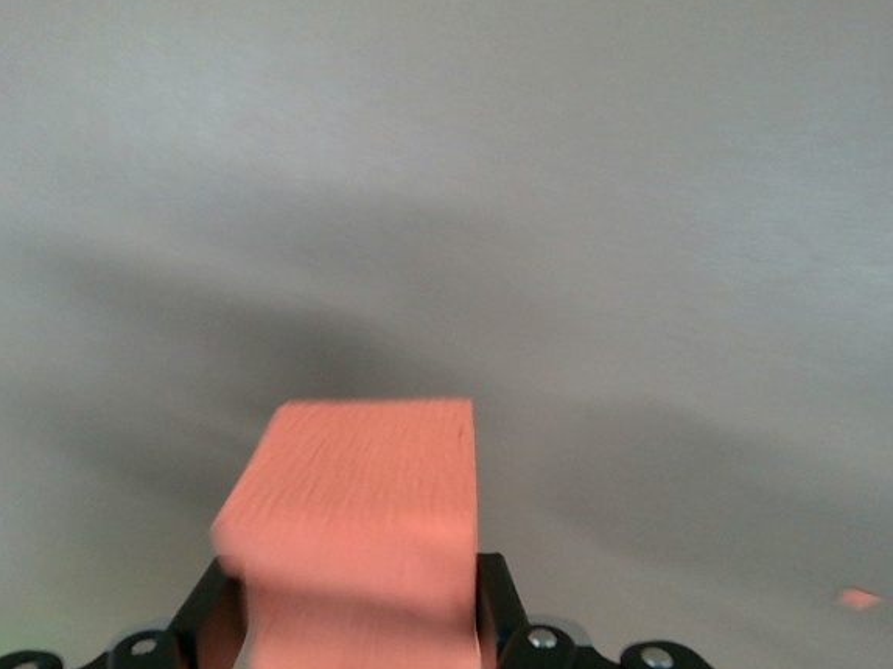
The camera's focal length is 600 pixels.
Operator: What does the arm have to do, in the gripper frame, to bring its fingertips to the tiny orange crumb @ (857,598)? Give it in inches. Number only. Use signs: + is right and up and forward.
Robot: (9.6, -3.0, 5.0)
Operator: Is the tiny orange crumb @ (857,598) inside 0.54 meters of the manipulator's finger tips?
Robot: Yes
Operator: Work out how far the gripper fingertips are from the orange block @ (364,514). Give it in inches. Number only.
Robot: 1.3
